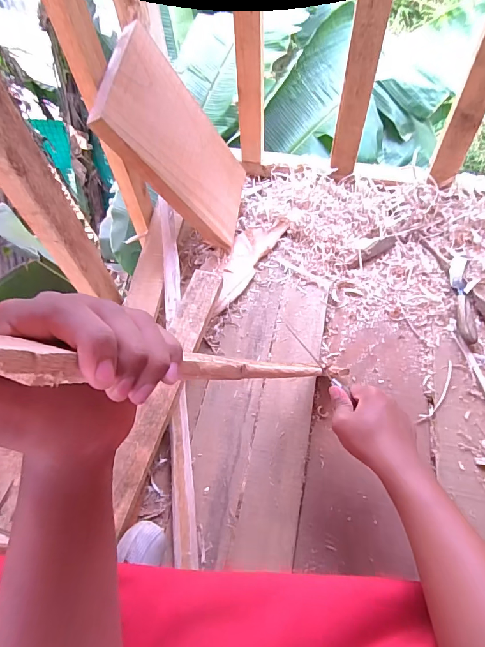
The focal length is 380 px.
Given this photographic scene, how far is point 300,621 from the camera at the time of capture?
0.332 metres

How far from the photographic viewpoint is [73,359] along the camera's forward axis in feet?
0.534

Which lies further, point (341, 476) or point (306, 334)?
point (306, 334)

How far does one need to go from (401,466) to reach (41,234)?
20.36 inches

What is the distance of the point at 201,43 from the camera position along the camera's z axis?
5.257 ft

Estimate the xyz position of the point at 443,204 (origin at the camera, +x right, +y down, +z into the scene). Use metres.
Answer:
(0.410, -0.243, 0.770)

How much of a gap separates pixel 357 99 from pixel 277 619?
788 millimetres

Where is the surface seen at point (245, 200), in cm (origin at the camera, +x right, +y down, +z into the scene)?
(0.6, -26.3, 80.6)

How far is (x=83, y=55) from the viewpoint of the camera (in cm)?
50.0

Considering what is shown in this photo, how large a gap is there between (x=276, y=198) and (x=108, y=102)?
0.400 meters

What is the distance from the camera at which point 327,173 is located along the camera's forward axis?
82.3 cm

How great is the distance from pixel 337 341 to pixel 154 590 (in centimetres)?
46.8

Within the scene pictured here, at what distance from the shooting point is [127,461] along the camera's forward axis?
49.8 centimetres

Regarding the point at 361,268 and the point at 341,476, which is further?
the point at 361,268

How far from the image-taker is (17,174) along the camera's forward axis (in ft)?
1.369

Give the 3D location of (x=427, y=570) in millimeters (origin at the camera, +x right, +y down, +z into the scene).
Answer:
(165, 220, 337)

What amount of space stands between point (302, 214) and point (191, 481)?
0.542m

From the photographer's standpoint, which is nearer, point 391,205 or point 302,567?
point 302,567

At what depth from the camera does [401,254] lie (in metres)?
0.737

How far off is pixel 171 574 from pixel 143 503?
0.795 ft

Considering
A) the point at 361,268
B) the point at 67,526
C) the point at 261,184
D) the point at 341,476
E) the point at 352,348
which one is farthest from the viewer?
the point at 261,184

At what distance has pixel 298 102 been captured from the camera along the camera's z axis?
5.143 ft

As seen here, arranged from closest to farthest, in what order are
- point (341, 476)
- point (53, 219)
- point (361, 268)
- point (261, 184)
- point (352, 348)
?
point (53, 219) < point (341, 476) < point (352, 348) < point (361, 268) < point (261, 184)
